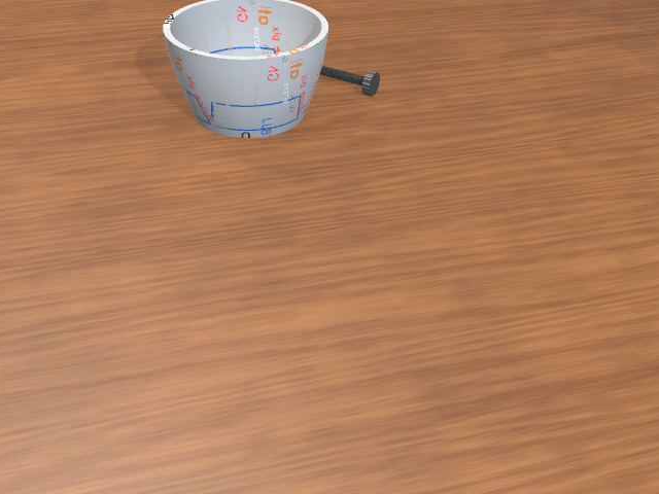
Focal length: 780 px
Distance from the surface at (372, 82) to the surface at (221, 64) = 0.14 m
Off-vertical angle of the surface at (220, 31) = 12°
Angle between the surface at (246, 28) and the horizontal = 78°
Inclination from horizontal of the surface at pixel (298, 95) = 75°
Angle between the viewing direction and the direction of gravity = 52°
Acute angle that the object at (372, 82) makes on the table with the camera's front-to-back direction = 61°
